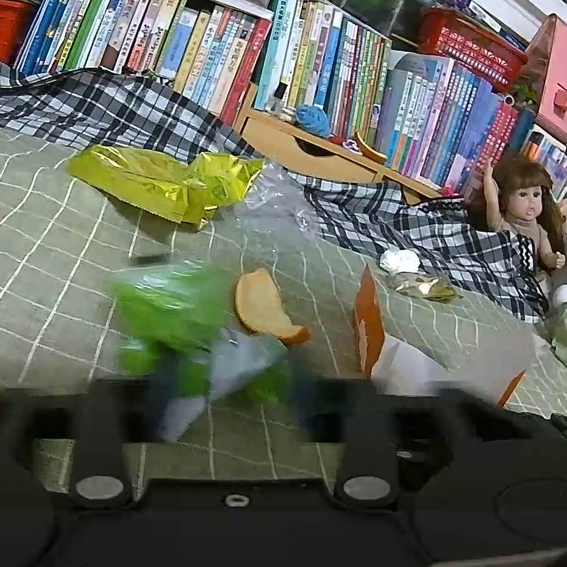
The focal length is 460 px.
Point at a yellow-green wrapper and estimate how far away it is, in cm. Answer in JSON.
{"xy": [152, 181], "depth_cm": 34.4}
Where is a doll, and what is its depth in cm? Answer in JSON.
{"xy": [514, 201], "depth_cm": 66.2}
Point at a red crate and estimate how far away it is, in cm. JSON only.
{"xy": [447, 33], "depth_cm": 70.9}
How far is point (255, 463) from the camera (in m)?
0.195
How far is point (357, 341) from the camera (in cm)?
33.2
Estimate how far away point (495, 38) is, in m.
0.691
